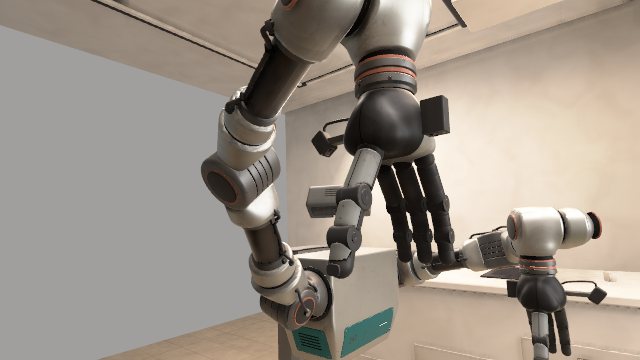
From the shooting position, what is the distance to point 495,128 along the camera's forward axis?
3602mm

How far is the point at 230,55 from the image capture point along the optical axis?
142.32 inches

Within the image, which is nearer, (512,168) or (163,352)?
(512,168)

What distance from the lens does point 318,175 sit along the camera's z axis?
5.107 metres

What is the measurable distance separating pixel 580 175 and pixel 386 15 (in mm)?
3661

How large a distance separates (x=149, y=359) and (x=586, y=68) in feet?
17.246

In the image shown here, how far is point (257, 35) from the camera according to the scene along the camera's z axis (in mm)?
3340

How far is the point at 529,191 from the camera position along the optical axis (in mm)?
3361

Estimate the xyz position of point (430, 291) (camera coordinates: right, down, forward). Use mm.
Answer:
(828, 836, 2539)

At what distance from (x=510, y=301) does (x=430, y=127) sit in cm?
238.5

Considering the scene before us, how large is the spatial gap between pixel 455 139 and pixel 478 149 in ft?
0.916

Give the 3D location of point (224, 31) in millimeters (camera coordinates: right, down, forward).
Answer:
(-917, -1426, 3253)

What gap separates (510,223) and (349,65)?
3.670 meters

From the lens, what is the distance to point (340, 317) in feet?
2.730

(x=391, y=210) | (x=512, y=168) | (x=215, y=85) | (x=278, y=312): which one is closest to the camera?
(x=391, y=210)

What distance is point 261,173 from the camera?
1.758ft

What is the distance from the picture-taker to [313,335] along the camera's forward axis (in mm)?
852

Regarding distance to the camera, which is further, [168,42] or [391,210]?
[168,42]

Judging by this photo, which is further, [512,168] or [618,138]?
[512,168]

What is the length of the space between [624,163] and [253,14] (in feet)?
11.439

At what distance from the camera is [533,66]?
11.230 ft

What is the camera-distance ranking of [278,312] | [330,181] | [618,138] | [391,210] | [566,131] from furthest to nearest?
[330,181] → [566,131] → [618,138] → [278,312] → [391,210]

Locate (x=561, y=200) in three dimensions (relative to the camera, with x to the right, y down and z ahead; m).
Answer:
(2.275, 0.193, 3.192)
